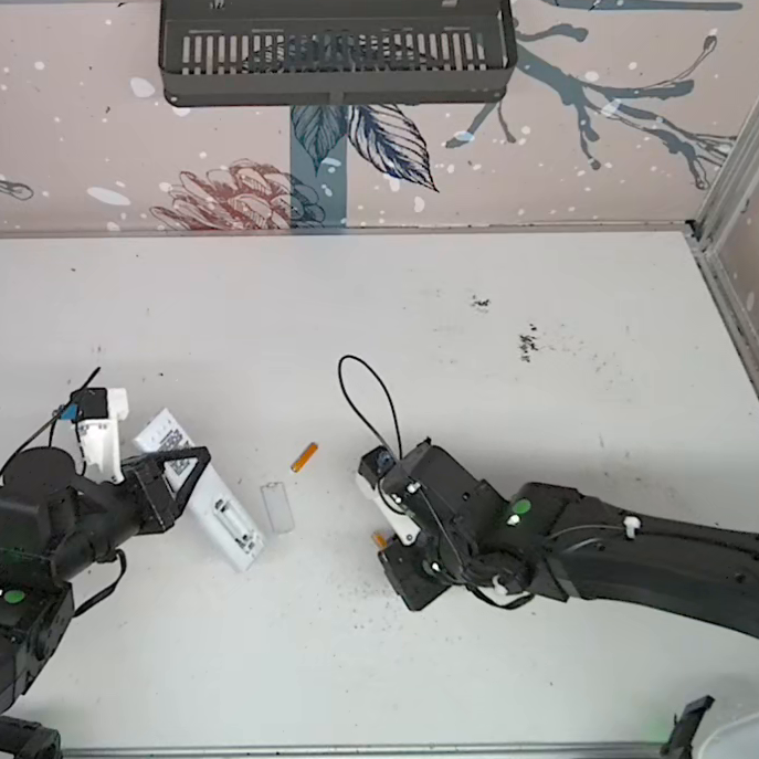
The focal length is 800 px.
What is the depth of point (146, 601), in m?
0.888
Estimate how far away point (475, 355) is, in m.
1.103
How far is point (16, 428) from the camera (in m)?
0.610
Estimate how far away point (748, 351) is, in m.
1.143
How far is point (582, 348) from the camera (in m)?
1.101
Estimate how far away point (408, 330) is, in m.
1.124
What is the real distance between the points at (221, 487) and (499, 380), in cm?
44.0
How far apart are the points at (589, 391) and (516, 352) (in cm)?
10.6
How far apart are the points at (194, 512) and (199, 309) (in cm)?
40.7
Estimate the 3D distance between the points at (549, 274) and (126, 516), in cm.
75.0
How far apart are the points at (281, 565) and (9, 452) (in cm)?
40.9
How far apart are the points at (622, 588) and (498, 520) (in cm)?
10.6
